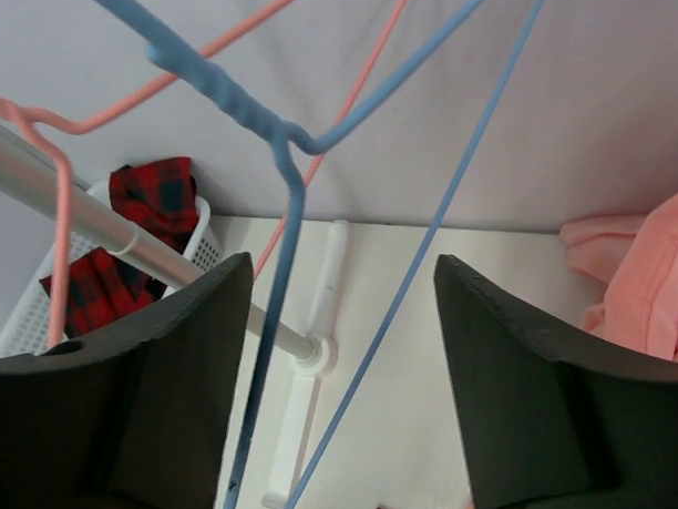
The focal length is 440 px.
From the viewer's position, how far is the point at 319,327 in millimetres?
557

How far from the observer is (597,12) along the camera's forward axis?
29.1 cm

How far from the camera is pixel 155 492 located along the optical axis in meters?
0.074

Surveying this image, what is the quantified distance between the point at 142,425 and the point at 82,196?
0.635ft

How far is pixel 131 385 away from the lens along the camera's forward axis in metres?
0.067

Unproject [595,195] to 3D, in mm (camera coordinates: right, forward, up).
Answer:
(284, 474, 65)

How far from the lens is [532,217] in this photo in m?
0.538

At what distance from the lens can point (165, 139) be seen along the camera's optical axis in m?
0.541

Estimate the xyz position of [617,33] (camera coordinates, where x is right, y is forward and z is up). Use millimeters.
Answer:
(196, 302, 155)

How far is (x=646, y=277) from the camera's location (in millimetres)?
228

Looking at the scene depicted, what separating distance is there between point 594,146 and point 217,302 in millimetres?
421

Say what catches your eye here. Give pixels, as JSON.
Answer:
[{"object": "hanger", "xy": [268, 325]}]

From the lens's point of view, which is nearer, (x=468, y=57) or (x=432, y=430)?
(x=468, y=57)

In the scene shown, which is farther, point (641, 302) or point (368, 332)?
point (368, 332)

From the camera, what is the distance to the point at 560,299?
49.0cm

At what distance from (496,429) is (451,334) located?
3.6 cm

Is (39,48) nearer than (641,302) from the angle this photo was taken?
No

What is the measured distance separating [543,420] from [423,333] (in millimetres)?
476
